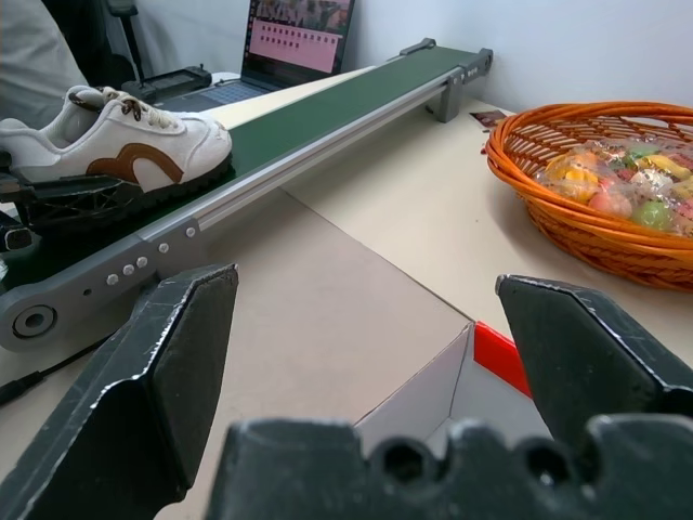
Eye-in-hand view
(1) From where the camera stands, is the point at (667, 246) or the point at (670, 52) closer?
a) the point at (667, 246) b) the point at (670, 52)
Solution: a) the point at (667, 246)
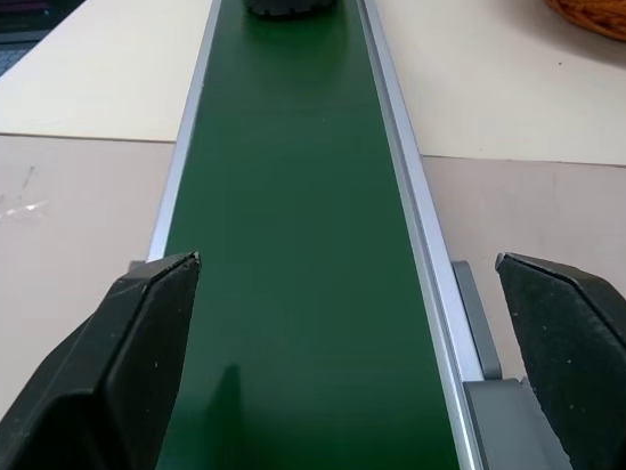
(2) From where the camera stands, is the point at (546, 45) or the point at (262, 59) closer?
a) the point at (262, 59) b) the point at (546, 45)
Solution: a) the point at (262, 59)
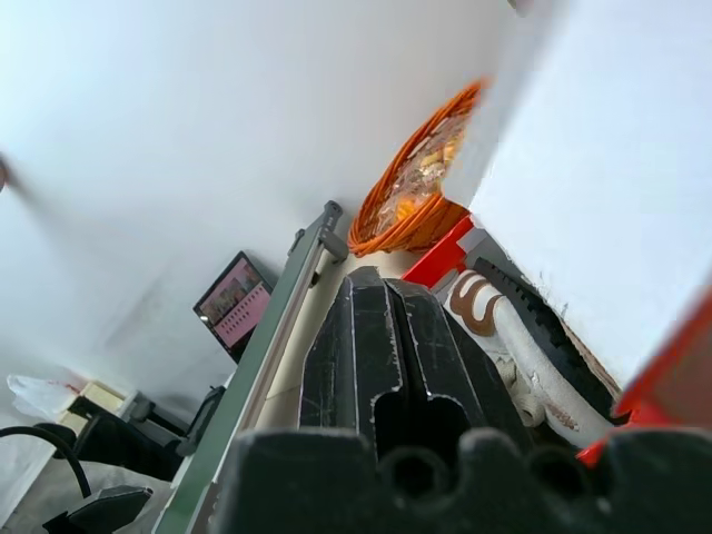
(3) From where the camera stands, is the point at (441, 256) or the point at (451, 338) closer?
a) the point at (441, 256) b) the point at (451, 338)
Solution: b) the point at (451, 338)
